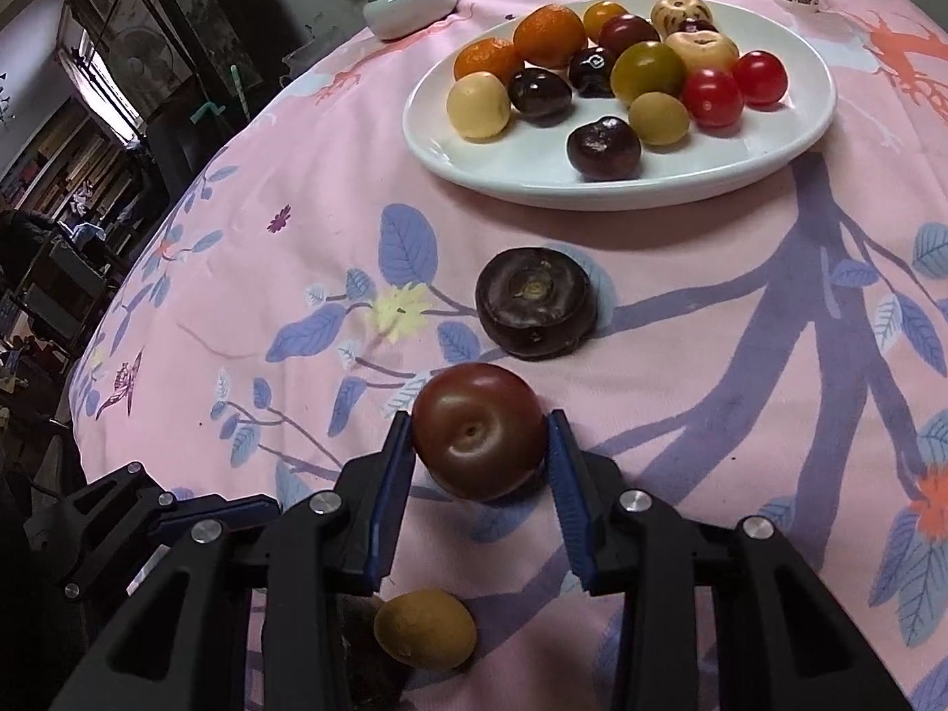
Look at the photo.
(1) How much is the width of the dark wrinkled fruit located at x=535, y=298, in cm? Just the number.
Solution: 4.2
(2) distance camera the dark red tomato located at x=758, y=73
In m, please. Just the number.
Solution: 0.155
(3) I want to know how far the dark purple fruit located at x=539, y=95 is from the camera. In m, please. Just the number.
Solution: 0.203
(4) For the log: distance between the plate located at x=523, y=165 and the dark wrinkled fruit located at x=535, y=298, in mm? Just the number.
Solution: 95
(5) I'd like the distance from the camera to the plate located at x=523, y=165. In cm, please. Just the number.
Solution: 20.4
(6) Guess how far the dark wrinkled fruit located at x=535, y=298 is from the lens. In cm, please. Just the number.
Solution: 14.1
